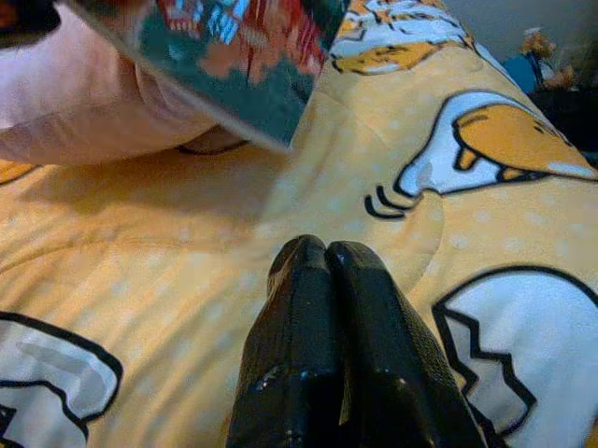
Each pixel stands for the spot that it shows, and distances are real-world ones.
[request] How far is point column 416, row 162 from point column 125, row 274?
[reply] 23.1 centimetres
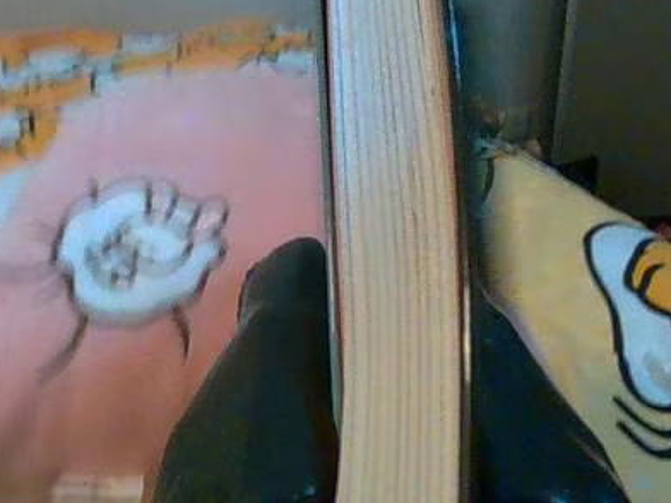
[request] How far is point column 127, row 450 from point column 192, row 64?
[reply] 85.6 centimetres
